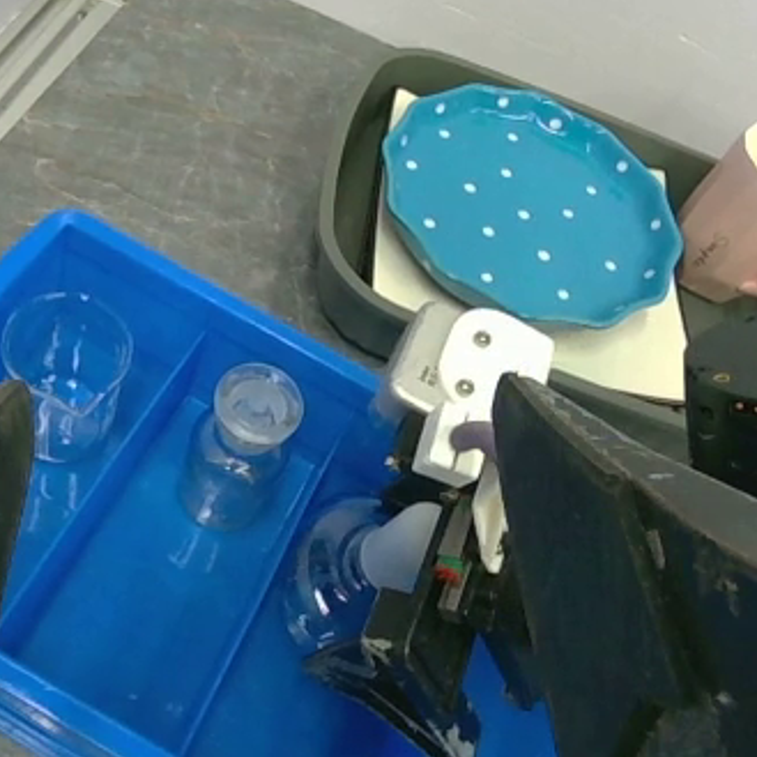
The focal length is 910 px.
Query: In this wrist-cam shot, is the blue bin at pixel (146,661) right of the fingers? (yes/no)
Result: no
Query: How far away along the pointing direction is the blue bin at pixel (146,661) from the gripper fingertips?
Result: 46 mm more.
